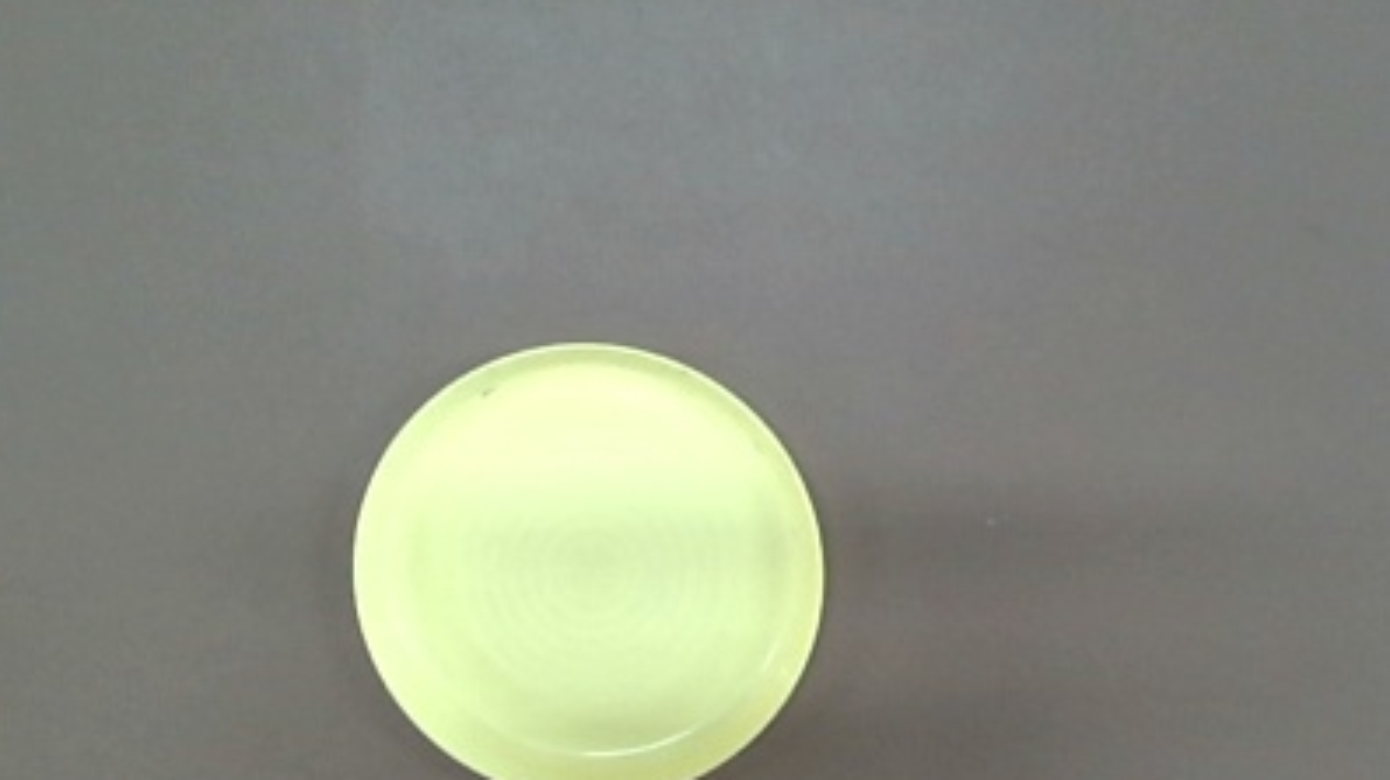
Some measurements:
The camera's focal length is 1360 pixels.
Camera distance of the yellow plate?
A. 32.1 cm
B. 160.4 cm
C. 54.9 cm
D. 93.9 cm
C
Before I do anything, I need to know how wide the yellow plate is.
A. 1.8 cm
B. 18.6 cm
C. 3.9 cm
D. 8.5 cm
B
